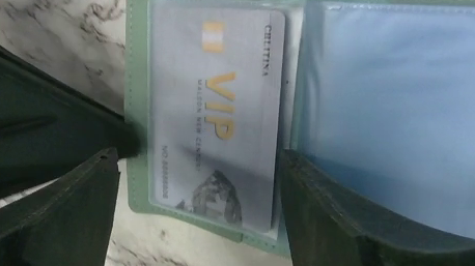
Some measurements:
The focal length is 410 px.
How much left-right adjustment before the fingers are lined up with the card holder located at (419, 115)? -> 7.1 centimetres right
